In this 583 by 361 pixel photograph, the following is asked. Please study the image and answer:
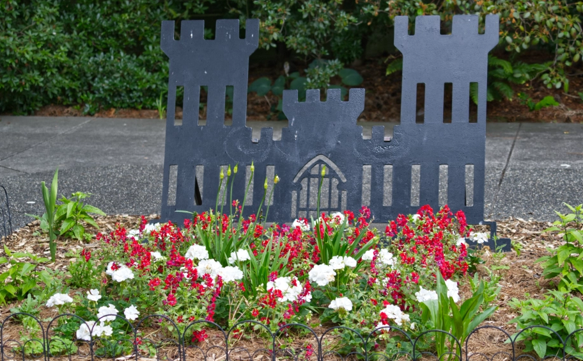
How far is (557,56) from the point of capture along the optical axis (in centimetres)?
770

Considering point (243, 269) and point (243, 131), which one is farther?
point (243, 131)

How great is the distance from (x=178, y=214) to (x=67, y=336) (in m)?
1.34

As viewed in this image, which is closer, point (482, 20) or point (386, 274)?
point (386, 274)

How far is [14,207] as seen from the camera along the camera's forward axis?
507 centimetres

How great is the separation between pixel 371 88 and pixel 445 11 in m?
2.32

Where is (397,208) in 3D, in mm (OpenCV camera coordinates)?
(636, 171, 4174)

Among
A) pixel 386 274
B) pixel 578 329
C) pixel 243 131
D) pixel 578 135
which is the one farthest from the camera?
pixel 578 135

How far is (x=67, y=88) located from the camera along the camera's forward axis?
8753mm

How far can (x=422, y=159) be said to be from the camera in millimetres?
4135

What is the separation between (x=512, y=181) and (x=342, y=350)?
326cm

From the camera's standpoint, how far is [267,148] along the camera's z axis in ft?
13.6

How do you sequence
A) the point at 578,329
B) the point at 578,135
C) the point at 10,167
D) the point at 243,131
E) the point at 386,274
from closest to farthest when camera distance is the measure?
1. the point at 578,329
2. the point at 386,274
3. the point at 243,131
4. the point at 10,167
5. the point at 578,135

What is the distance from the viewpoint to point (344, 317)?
3019 mm

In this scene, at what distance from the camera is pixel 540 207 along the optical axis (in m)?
4.99

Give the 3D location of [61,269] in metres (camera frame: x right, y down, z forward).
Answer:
(-1.32, 0.51, 3.97)

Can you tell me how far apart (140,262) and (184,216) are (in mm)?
1044

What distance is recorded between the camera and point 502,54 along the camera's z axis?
9.60 meters

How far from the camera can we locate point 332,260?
318 cm

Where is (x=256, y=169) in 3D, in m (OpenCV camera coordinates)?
(-0.21, -0.07, 4.18)

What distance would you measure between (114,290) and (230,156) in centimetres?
114

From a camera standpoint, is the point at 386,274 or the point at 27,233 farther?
the point at 27,233

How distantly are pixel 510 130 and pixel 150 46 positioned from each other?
4524 mm
